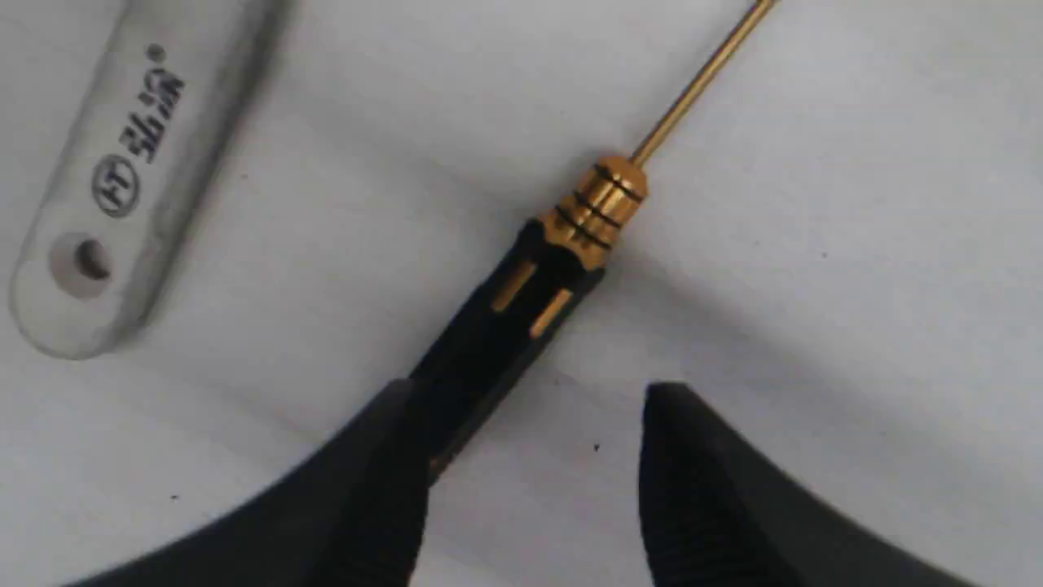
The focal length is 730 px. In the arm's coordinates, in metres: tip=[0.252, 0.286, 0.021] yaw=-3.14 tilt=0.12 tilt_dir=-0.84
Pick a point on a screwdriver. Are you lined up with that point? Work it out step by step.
Screwdriver: pixel (530, 301)
Spot straight below the gripper: (547, 352)
Gap right in the picture: about -0.004 m
Gap up in the picture: about 0.016 m
Picture right, in the arm's axes = (cos(yaw), sin(yaw)) = (cos(-3.14), sin(-3.14)) = (-1.000, -0.002)
Picture up, in the arm's axes = (-sin(yaw), cos(yaw)) = (0.002, -1.000)
Move = gap right * picture right + gap up * picture up = -0.004 * (-1.000, -0.002) + 0.016 * (0.002, -1.000) = (0.004, -0.016) m
New position = tip + move = (0.252, 0.286) + (0.004, -0.016) = (0.256, 0.270) m
Length of the move = sqrt(0.004^2 + (-0.016)^2) = 0.016 m
Lined up (within 0.02 m)? 0.016 < 0.02, so yes
